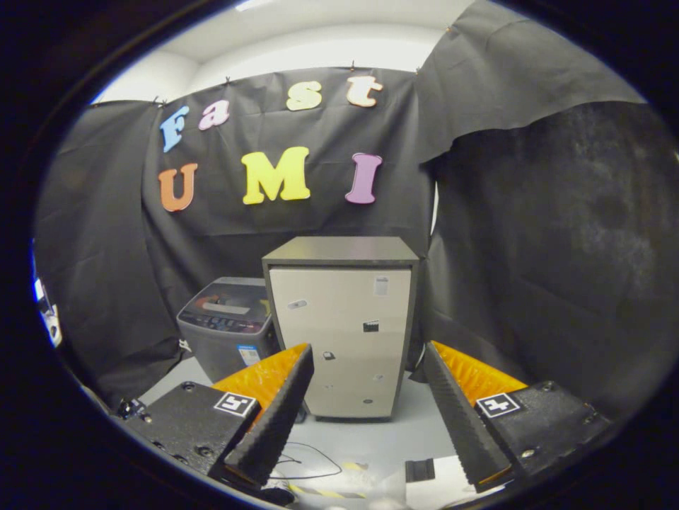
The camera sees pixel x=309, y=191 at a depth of one thousand one hundred eighteen millimetres.
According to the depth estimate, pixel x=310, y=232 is one thousand two hundred ten millimetres from the camera.
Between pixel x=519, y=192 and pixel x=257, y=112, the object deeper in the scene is pixel x=257, y=112.
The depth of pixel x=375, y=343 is six hundred seven millimetres.
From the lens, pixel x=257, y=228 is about one thousand one hundred eighty-one millimetres away.
